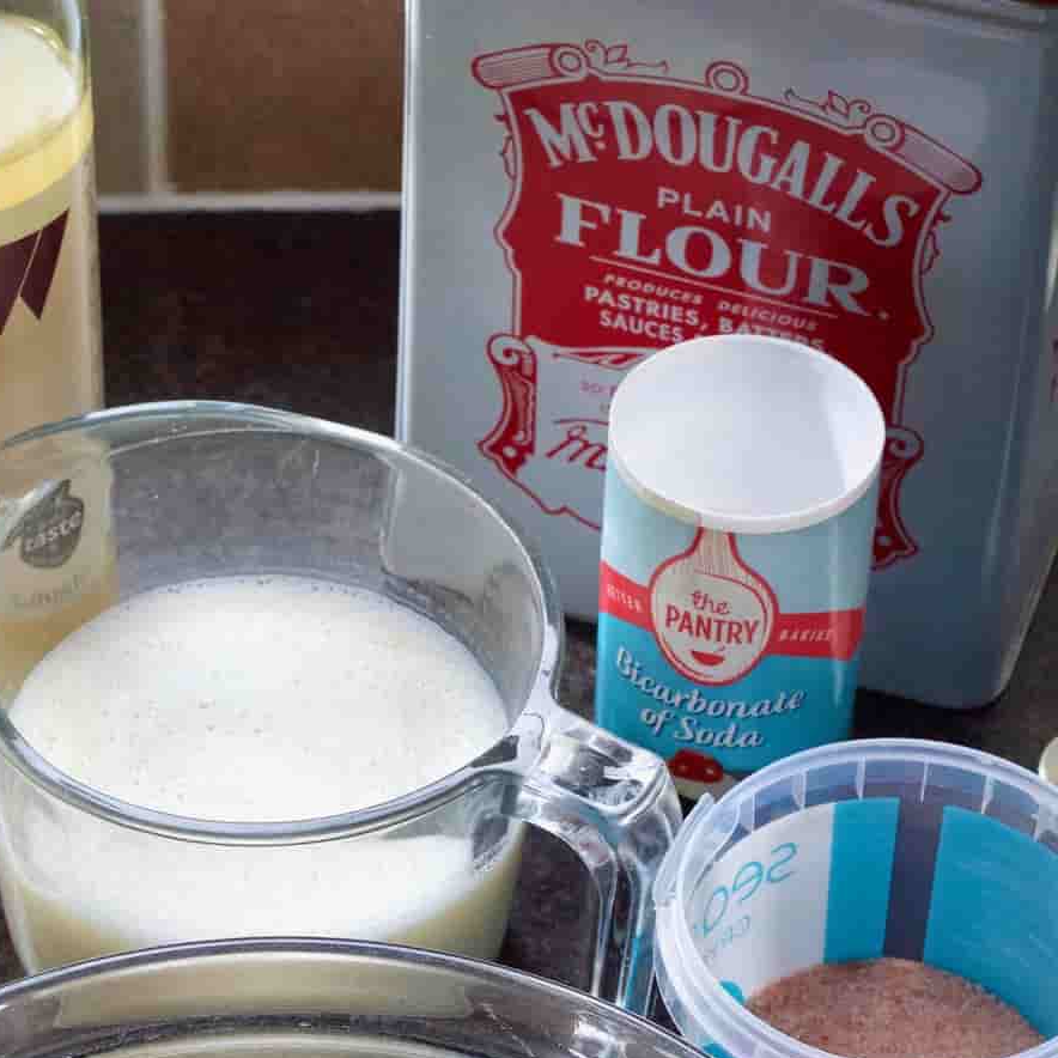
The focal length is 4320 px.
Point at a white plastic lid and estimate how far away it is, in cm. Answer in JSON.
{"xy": [747, 433], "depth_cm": 102.0}
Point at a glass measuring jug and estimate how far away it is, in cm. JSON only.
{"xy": [314, 533], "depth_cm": 104.5}
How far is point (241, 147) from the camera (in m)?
1.21
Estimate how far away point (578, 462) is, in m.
1.07
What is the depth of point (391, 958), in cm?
94.2
